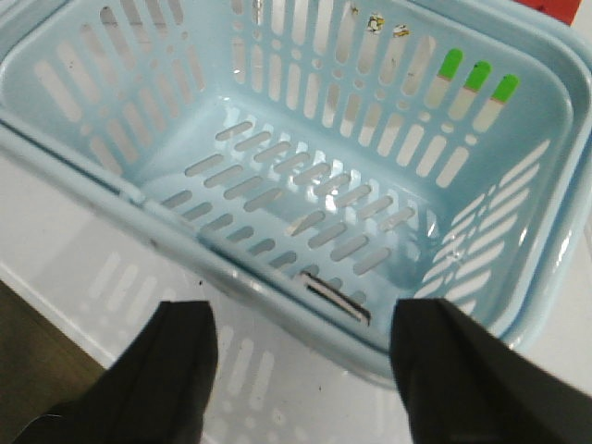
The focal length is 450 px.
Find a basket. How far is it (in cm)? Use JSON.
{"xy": [338, 157], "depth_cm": 42.6}
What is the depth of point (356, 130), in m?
0.398
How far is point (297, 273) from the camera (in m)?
0.375
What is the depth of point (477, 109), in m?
0.314
